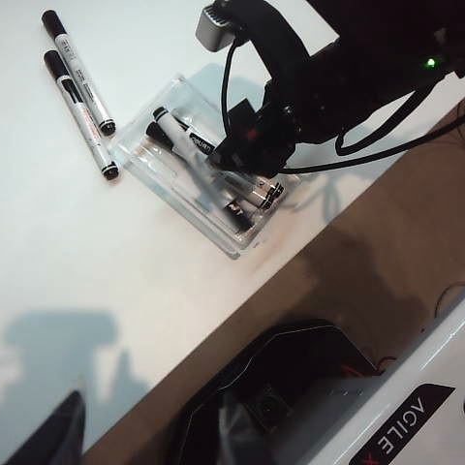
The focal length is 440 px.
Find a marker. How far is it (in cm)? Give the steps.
Pixel: (53, 62)
Edge pixels: (48, 51), (114, 179)
Apparent span = √((114 − 48)² + (179 − 51)²) = 144 px
True span ≈ 14.7 cm
Distance = focal length × true span / apparent span = 440 × 14.7 / 144 = 44.9 cm
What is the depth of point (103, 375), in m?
0.392
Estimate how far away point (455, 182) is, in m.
1.329
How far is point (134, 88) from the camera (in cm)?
46.1
